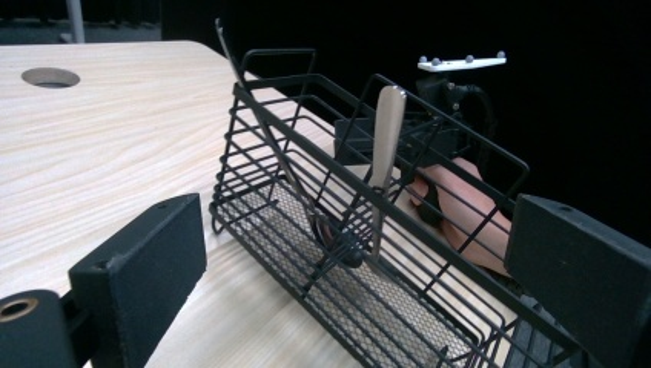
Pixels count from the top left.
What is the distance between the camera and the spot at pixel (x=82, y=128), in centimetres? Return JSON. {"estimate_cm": 31.5}
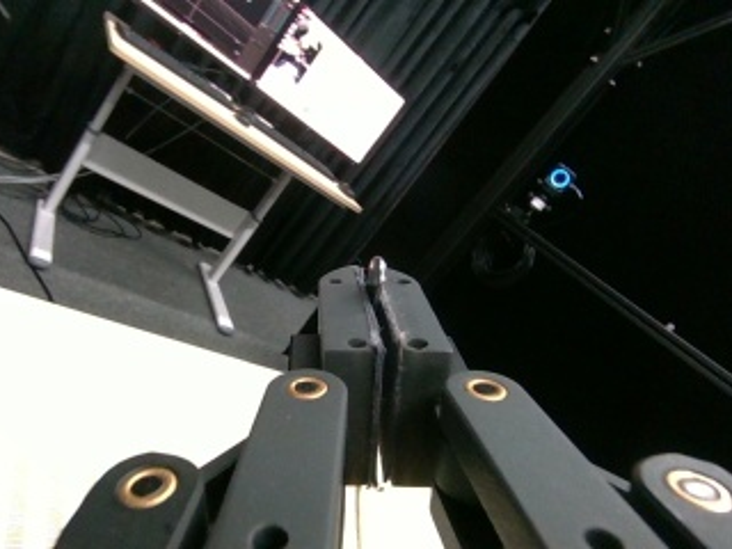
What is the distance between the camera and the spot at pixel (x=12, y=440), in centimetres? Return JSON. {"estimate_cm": 31.1}
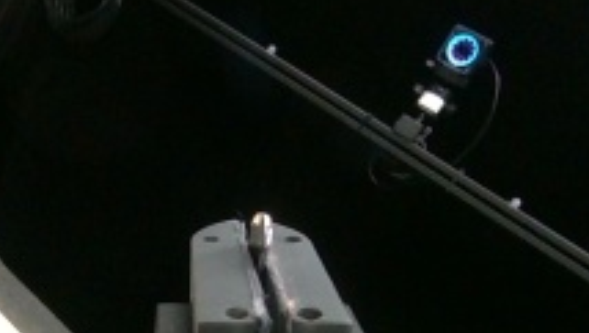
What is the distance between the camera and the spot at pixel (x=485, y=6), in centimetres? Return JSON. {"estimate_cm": 123.2}
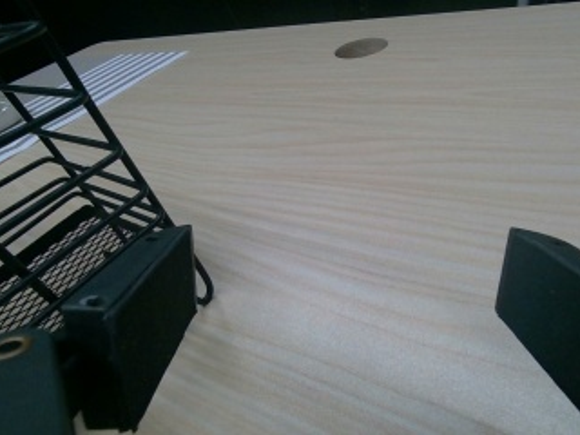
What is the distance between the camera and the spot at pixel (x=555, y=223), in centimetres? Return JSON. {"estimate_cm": 15.5}
